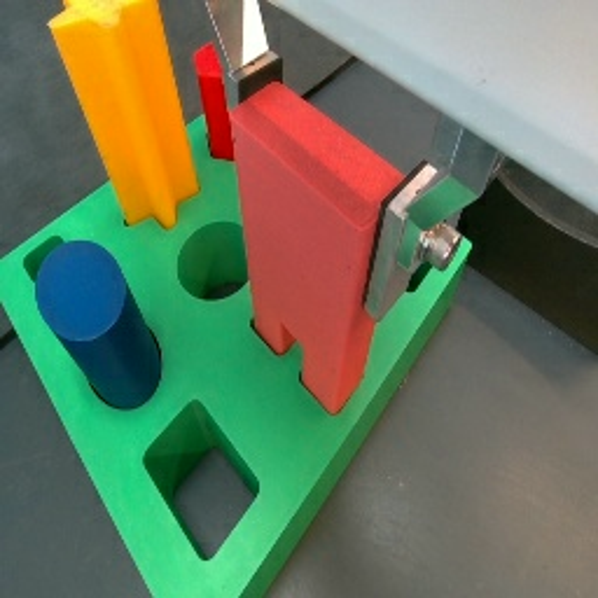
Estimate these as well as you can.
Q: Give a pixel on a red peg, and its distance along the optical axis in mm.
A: (216, 99), 257 millimeters
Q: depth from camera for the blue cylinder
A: 157 millimeters
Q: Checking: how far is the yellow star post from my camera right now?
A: 201 millimeters
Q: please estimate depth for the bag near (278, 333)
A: no bag in view
